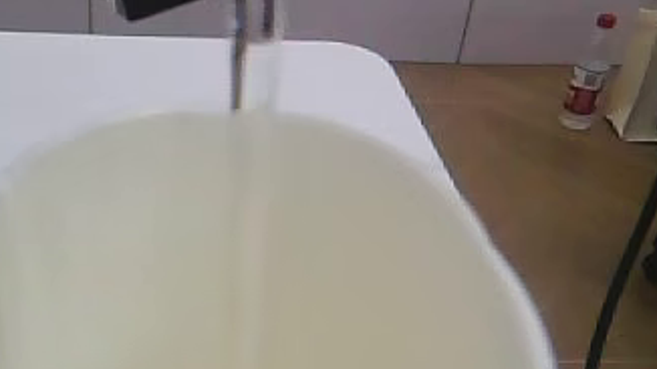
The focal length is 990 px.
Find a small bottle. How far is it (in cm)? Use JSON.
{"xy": [591, 71], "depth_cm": 216.7}
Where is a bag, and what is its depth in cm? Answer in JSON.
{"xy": [639, 91], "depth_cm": 212.0}
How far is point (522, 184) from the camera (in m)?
1.91
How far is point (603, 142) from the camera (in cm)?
206.8
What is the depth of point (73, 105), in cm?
44.5
